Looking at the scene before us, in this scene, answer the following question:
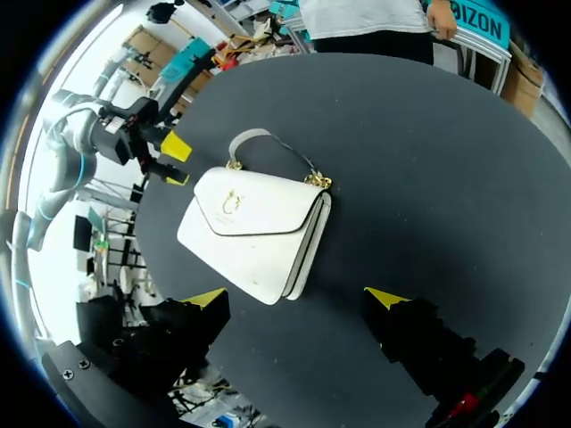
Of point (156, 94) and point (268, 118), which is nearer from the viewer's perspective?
point (268, 118)

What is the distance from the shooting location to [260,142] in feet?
0.986

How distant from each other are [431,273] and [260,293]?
0.181 metres

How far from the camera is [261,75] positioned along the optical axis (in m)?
0.368

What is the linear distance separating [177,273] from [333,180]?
351 millimetres

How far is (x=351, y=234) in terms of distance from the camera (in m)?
0.206

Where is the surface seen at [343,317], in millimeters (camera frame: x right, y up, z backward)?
(54, -109, -188)

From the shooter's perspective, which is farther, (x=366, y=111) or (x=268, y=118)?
(x=268, y=118)

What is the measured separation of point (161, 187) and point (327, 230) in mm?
512

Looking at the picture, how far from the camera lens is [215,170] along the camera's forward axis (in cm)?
25.8

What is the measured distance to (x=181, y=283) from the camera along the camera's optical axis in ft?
1.054

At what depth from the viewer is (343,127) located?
0.786ft

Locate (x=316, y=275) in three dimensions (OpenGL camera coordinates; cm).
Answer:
(2.4, -6.2, -21.3)

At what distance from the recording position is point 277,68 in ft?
1.148

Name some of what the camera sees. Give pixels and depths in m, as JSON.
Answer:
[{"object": "bag", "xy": [253, 231], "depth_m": 0.192}]

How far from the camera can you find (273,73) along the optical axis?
34.9 cm

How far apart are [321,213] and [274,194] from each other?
59 mm

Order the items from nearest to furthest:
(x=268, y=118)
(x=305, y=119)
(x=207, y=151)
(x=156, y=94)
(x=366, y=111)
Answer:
1. (x=366, y=111)
2. (x=305, y=119)
3. (x=268, y=118)
4. (x=207, y=151)
5. (x=156, y=94)
